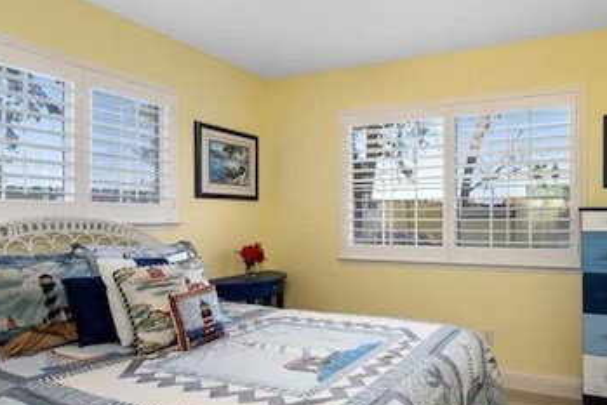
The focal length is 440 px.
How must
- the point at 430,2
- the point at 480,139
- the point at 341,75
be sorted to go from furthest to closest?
the point at 341,75 → the point at 480,139 → the point at 430,2

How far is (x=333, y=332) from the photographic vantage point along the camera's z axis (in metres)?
2.05

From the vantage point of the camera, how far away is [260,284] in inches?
132

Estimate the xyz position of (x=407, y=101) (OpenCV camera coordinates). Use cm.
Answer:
(85, -80, 340)

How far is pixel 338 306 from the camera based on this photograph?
12.0 feet

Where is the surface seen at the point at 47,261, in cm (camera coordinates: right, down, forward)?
(-108, 27, 224)

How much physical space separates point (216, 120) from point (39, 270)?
1.84m

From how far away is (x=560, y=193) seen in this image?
2.73 metres

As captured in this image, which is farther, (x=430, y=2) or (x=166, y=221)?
(x=166, y=221)

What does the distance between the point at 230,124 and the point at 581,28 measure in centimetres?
270

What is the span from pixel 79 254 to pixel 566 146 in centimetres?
292

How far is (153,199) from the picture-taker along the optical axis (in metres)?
3.23

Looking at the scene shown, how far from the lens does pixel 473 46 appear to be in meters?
3.06

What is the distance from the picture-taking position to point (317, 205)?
383cm

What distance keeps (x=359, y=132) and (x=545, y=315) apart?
2.02 m

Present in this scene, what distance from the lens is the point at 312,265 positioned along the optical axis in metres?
3.83

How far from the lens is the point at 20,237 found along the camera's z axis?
2489 mm

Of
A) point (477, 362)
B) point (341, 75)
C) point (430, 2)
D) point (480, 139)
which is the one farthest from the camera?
point (341, 75)

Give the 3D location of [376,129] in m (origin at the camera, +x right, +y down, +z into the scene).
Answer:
(0.63, -0.60, 3.57)

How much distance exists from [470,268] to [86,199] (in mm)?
2498

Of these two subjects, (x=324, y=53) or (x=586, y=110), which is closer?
(x=586, y=110)

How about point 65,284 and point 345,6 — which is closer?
point 65,284

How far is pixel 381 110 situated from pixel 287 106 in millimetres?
911
